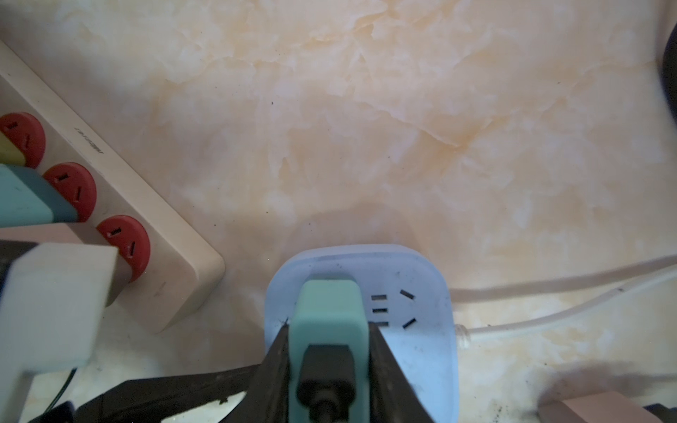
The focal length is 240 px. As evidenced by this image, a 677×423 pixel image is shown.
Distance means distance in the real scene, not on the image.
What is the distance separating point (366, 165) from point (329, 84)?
5.7 centimetres

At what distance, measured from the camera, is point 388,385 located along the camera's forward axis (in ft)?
0.209

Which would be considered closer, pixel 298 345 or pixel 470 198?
pixel 298 345

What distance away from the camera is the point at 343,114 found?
159 mm

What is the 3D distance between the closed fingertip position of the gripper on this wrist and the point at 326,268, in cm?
3.5

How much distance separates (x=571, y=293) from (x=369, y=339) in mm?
147

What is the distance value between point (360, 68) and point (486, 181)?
0.352 ft

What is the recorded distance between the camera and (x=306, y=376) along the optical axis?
0.063m

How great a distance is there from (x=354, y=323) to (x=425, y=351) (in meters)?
0.070

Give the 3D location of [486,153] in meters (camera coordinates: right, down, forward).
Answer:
(0.100, -0.030, 0.151)

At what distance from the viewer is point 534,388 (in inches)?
5.65

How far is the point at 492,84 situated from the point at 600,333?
15.6cm

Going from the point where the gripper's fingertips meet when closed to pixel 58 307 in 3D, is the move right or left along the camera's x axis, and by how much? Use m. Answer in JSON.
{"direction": "left", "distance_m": 0.075}

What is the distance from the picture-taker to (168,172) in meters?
0.166

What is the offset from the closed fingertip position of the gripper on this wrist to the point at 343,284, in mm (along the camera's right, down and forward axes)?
(5, -17, 10)

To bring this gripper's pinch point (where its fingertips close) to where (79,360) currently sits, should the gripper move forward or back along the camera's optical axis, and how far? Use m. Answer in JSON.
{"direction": "back", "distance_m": 0.026}

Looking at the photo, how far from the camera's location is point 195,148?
165 millimetres

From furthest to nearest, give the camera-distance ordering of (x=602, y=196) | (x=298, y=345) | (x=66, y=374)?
(x=66, y=374) → (x=602, y=196) → (x=298, y=345)

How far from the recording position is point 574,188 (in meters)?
0.146

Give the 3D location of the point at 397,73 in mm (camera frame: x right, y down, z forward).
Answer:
(45, -80, 157)

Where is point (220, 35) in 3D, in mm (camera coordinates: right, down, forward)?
(-77, -111, 167)

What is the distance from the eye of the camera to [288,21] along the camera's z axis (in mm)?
164

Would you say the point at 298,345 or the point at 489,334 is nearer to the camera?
the point at 298,345

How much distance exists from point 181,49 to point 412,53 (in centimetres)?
16.2

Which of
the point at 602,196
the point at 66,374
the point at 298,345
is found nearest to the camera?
the point at 298,345

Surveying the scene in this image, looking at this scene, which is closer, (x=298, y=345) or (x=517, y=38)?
(x=298, y=345)

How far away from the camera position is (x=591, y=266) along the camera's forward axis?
5.65 inches
